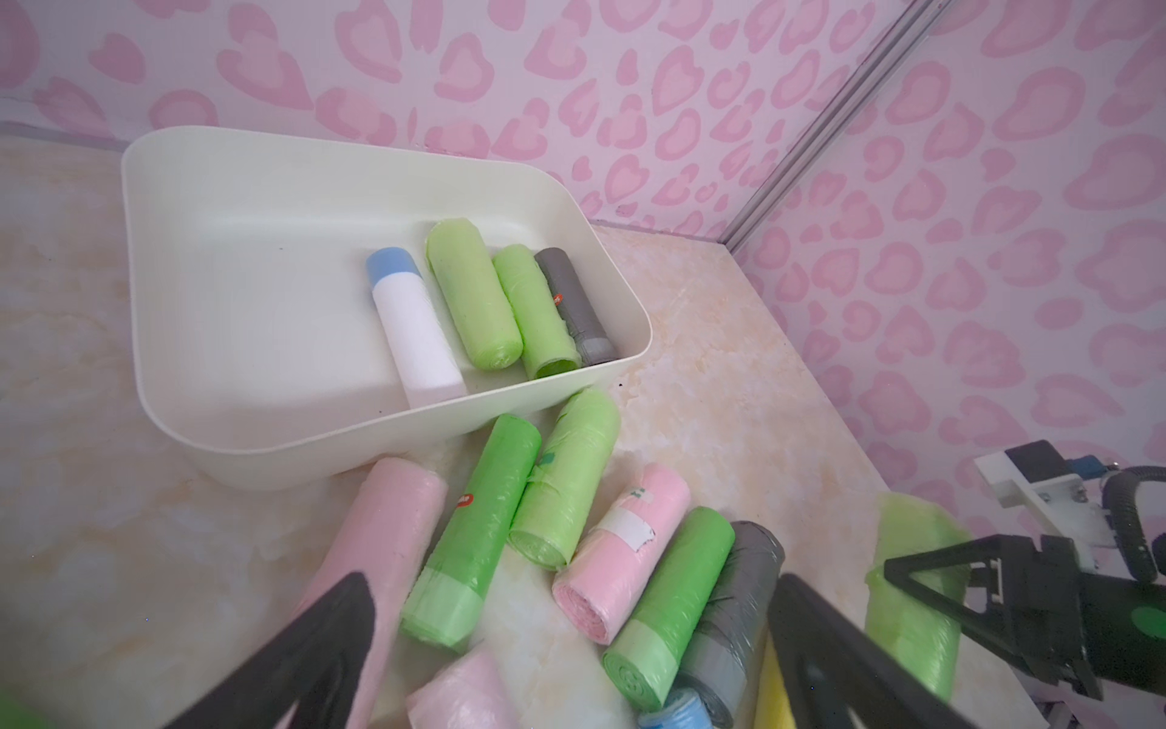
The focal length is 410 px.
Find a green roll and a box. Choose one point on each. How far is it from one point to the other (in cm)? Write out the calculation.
Green roll: pixel (480, 542), depth ≈ 26.0 cm
Box: pixel (252, 214), depth ≈ 35.0 cm
Gap across the image ≈ 31.3 cm
Depth gap = 35.0 - 26.0 = 9.0 cm
Distance = √(gap across the image² + depth gap²) = √(31.3² + 9.0²) = 32.6 cm
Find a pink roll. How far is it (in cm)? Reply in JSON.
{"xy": [384, 530], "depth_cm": 23.8}
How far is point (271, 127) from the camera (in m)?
0.40
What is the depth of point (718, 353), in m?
0.56
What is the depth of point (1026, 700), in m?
0.45
